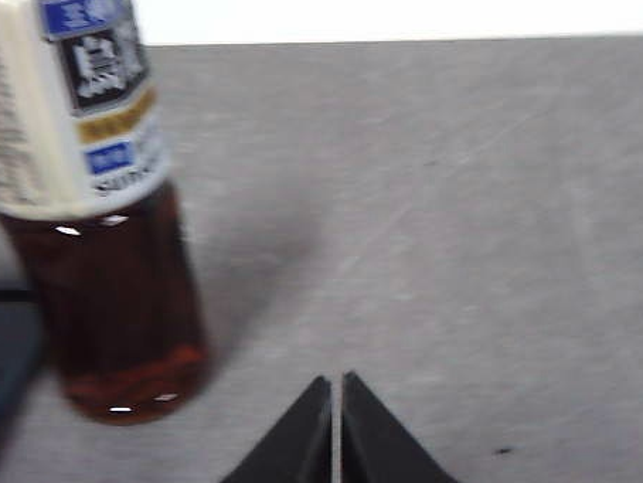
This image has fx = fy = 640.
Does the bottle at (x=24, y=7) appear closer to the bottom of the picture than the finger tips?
No.

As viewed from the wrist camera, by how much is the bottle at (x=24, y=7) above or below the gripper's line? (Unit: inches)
Up 2.7 inches.

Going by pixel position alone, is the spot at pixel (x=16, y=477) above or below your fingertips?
Below.

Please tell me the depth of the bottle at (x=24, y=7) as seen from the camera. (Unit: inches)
6.7 inches.

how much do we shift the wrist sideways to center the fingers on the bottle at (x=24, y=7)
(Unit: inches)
Left 3.2 inches.

